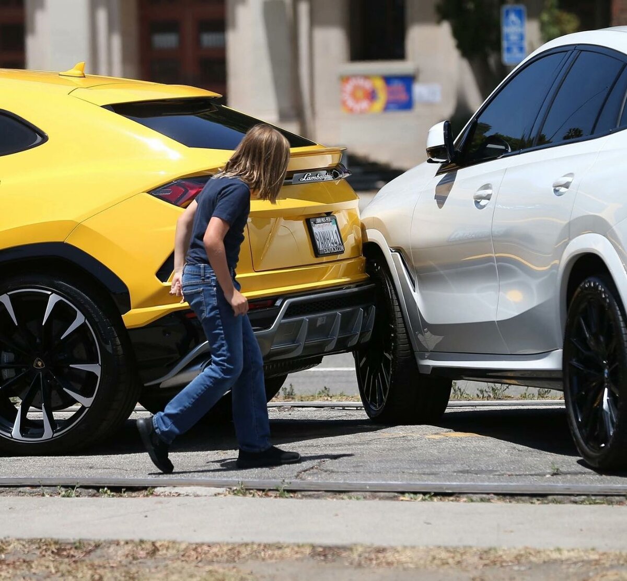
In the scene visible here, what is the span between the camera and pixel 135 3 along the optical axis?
56.4 m

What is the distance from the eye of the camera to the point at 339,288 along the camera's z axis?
11945mm

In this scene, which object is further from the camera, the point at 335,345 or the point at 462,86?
the point at 462,86

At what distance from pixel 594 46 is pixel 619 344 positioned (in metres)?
1.87

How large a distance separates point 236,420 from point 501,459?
1.15 metres

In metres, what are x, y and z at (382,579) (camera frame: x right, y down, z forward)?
(0.20, 0.83, 7.20)

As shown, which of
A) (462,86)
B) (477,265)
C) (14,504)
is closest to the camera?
(14,504)

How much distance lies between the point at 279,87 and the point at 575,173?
144 ft

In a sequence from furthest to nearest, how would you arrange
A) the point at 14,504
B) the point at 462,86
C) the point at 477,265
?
the point at 462,86
the point at 477,265
the point at 14,504

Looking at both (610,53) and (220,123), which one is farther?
(220,123)

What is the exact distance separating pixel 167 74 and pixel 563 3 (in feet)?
33.5

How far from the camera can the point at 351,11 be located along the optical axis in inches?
2138

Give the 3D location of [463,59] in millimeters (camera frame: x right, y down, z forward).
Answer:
(3142, -4825, 52344)

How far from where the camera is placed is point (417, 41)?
53.2 m

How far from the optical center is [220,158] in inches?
444

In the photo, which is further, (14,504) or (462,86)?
(462,86)

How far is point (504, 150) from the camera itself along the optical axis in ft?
37.5

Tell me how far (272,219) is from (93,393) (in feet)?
3.73

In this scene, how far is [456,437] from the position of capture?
11984 mm

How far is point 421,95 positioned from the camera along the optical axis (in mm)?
53187

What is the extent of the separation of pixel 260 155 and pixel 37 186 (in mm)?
1493

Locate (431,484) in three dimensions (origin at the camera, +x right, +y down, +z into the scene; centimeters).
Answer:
(45, 73, 941)

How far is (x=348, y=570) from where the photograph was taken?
7395 mm
